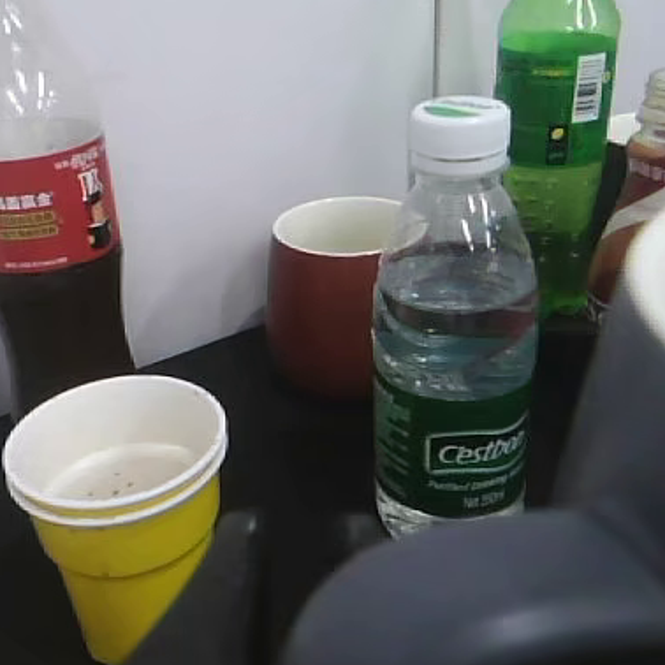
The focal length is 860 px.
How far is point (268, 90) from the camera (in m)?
0.46
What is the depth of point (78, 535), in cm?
25.1
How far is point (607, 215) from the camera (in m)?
0.50
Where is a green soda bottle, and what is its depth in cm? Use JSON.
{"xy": [562, 21], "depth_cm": 42.1}
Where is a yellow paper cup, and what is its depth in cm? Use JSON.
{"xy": [111, 463], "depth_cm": 29.2}
